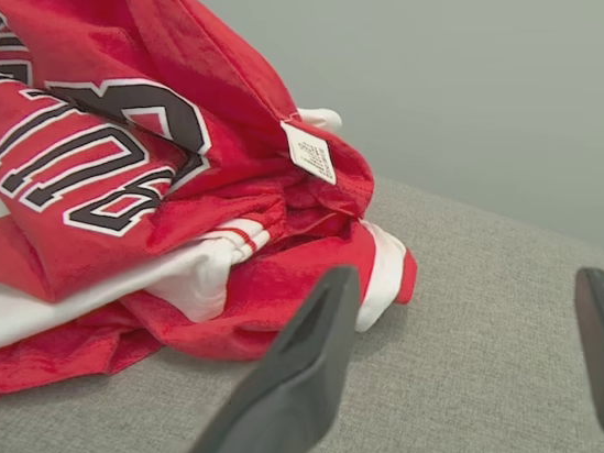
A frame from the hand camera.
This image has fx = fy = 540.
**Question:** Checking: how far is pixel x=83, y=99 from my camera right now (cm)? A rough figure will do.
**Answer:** Approx. 27 cm

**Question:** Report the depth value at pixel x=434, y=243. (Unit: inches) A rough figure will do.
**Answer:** Approx. 15 in

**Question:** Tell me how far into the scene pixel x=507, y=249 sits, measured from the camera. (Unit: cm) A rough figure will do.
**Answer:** Approx. 38 cm

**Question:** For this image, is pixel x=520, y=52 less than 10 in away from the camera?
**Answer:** No

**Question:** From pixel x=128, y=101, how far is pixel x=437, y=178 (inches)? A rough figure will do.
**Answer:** Approx. 21 in

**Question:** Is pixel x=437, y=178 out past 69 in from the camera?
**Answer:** No

